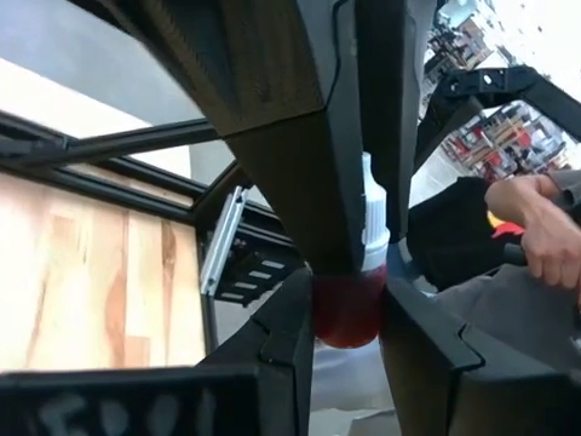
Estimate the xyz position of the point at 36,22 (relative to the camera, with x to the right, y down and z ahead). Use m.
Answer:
(-1.148, -0.888, 1.847)

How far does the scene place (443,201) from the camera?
1908 millimetres

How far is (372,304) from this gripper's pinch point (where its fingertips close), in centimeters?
1.6

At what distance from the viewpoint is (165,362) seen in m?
0.444

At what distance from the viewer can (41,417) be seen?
0.122 feet

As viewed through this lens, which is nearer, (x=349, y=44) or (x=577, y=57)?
(x=349, y=44)

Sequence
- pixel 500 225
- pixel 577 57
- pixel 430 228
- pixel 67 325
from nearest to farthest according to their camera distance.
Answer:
pixel 67 325
pixel 500 225
pixel 430 228
pixel 577 57

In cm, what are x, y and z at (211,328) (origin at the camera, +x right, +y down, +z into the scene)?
(-10.1, 14.2, 50.9)

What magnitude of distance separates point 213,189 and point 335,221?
494mm

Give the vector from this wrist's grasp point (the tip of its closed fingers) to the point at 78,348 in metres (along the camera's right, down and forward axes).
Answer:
(-0.225, 0.108, 0.286)

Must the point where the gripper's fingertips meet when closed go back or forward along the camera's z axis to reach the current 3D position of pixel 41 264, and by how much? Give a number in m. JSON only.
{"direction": "forward", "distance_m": 0.309}

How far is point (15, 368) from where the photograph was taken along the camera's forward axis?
35.2 cm

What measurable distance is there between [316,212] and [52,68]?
6.772 feet

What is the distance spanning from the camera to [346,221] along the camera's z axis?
2.94 inches

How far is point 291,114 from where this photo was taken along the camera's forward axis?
0.217ft

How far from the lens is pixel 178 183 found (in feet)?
1.930

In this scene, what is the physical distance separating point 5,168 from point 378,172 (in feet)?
1.583

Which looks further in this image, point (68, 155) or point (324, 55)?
point (68, 155)

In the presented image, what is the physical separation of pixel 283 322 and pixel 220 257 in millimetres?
486

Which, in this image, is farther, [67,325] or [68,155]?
[68,155]

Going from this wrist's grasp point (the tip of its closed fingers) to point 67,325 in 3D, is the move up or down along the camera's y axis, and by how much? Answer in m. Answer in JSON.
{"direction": "down", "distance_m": 0.086}

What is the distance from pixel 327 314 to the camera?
0.095 meters

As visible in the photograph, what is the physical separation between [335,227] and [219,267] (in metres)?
0.487

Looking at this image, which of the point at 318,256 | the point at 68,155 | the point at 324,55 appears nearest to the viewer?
the point at 324,55

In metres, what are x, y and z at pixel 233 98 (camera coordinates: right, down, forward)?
(-0.010, -0.021, 0.070)

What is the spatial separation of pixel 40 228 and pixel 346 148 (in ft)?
1.518

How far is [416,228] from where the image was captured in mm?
1988
